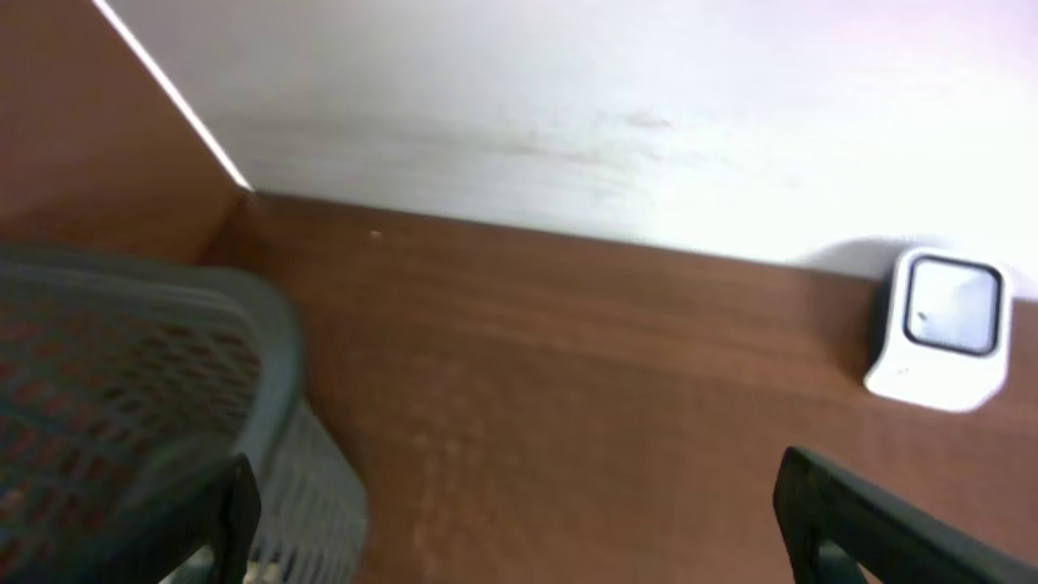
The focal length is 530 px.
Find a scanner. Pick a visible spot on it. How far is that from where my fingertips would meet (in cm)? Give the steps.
Where the fingertips would meet: at (514, 479), depth ≈ 9.5 cm
Scanner: at (938, 325), depth ≈ 45.8 cm
Ahead = object depth - fingertip depth = 45.8 - 9.5 = 36.3 cm
Right of the fingertips ≈ 36.8 cm
Down from the fingertips ≈ -0.6 cm
Distance = √(ahead² + right² + down²) = √(36.3² + 36.8² + (-0.6)²) = 51.7 cm
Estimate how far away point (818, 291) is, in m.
0.57
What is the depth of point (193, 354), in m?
0.35
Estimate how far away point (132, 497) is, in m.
0.47
